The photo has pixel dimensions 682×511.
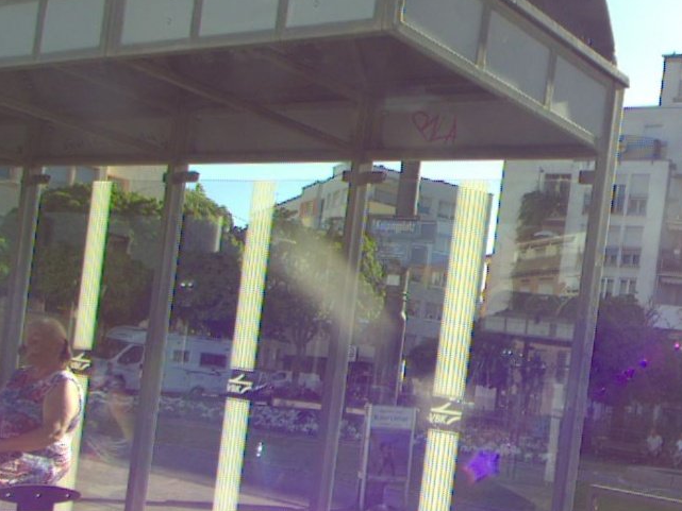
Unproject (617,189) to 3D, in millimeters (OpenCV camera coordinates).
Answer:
(1105, -268, 4163)

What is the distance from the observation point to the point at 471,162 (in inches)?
183

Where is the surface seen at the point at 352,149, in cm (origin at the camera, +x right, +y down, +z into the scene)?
(7, -46, 498)

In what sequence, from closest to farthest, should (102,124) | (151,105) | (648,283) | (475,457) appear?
(151,105) < (102,124) < (475,457) < (648,283)

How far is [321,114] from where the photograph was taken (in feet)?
17.6

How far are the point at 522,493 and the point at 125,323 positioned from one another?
1387 inches

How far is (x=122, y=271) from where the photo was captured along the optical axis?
46.3m

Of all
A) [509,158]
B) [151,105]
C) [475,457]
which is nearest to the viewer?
[509,158]

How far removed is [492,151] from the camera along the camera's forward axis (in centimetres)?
462

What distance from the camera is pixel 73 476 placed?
618cm

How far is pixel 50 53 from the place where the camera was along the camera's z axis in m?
4.37

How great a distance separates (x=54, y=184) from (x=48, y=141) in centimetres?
24

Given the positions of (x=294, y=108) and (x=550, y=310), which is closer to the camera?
(x=294, y=108)

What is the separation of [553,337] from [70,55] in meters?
30.9

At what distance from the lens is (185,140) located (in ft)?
19.5

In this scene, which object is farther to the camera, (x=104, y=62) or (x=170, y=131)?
(x=170, y=131)

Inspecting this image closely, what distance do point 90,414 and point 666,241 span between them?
54.0m

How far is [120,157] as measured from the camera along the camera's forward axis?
6369mm

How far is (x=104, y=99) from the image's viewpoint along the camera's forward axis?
20.8 ft

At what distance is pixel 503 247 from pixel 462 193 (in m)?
60.0

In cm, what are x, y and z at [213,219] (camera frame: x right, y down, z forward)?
(-563, -147, 5197)

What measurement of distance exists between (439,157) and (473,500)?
1091 cm

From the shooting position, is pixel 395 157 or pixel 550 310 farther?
pixel 550 310
